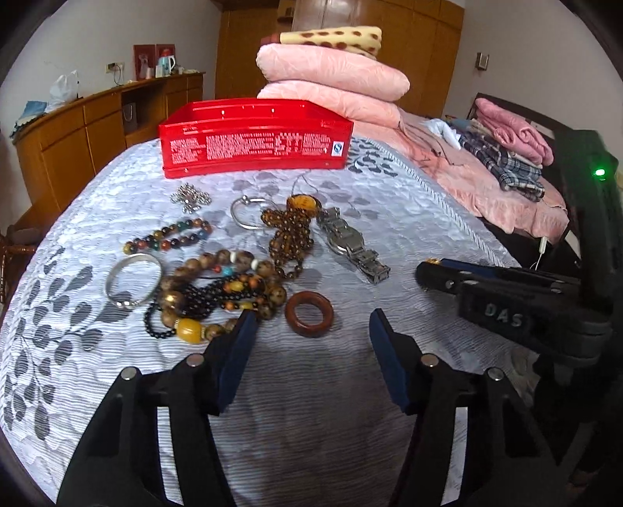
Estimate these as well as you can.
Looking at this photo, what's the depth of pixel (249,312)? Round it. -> Maybe 11 centimetres.
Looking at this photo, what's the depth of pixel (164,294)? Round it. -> Maybe 12 centimetres.
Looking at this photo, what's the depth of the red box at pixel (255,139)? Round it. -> Maybe 25 centimetres.
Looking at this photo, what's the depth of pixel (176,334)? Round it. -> Maybe 11 centimetres.
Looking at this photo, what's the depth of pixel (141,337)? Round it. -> Maybe 11 centimetres.
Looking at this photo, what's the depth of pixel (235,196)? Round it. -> Maybe 23 centimetres.
